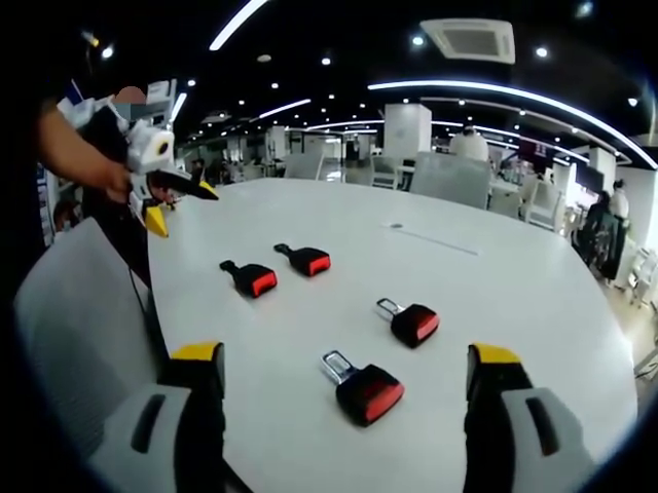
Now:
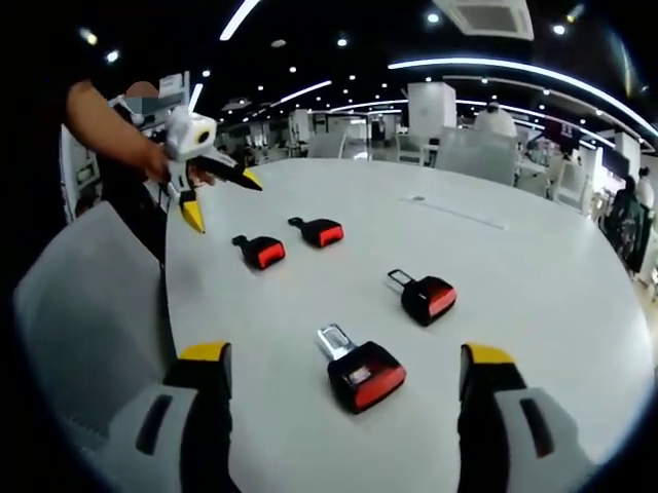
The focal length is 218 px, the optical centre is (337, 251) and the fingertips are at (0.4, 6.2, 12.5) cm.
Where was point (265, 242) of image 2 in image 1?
[257, 271]
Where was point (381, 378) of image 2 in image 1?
[385, 394]
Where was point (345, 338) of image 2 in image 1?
[347, 363]
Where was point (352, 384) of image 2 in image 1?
[361, 401]
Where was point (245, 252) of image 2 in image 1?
[236, 279]
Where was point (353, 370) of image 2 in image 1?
[359, 389]
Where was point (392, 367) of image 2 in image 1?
[392, 384]
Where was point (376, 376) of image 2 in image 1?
[380, 393]
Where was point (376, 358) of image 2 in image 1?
[379, 379]
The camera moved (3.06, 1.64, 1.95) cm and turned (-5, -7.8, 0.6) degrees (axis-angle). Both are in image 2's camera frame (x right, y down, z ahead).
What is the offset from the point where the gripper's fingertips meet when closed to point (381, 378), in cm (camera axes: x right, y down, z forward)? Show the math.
In image 1: (385, 394)
Lens distortion: too large to triangulate
Depth ~ 13.5 cm
Right of the camera ~ 3.2 cm
Down from the camera ~ 9.1 cm
Offset = (right, down, depth) - fingertips = (3.2, 9.1, 13.5) - (0.4, 6.2, 12.5) = (2.8, 2.9, 1.0) cm
Would the fingertips close on that exact spot? no
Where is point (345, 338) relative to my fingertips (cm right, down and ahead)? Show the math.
In image 1: (347, 363)
Lens distortion: small
With the camera's turn undone = (347, 363) rotated by (5, 7.8, -0.6) degrees = (377, 341)
Shift in x = 377 - 345 = 32 px
Pixels from centre = 377 - 337 = 40 px
Depth = (focal length * move right - pixels from centre * move ahead) / shift = (218 * 3.06 - 40 * 1.95) / 32 = (667.08 - 78) / 32 = 589.08 / 32 = 18.4 cm
Right of the camera ~ 0.8 cm
Down from the camera ~ 7.8 cm
Offset = (right, down, depth) - fingertips = (0.8, 7.8, 18.4) - (0.4, 6.2, 12.5) = (0.4, 1.6, 5.9) cm
Would the fingertips close on that exact spot? no
